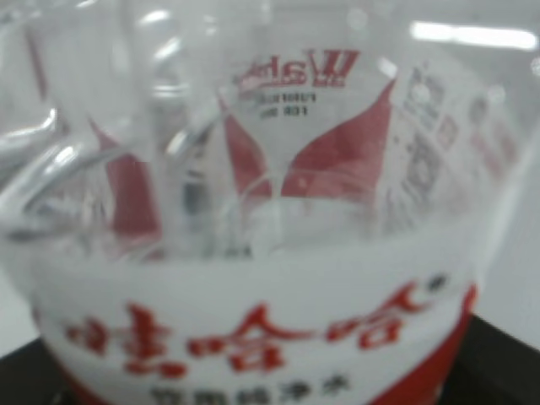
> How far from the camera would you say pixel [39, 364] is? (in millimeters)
66 millimeters
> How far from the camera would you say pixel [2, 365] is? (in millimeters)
67 millimeters
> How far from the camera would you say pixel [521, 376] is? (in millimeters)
60 millimeters
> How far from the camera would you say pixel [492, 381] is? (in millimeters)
58 millimeters
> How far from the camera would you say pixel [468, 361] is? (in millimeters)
65 millimeters
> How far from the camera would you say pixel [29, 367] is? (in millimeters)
66 millimeters
